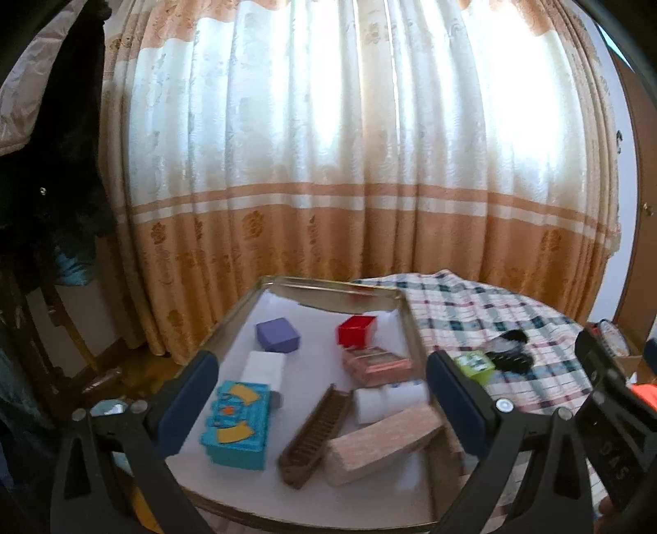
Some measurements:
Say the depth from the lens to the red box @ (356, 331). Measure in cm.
25.1

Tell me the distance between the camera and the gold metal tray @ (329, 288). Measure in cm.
34.6

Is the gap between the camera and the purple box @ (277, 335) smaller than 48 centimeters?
yes

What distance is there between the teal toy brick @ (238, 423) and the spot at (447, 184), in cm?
62.6

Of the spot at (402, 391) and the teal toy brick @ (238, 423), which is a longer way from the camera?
spot at (402, 391)

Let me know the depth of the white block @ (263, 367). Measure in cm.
21.3

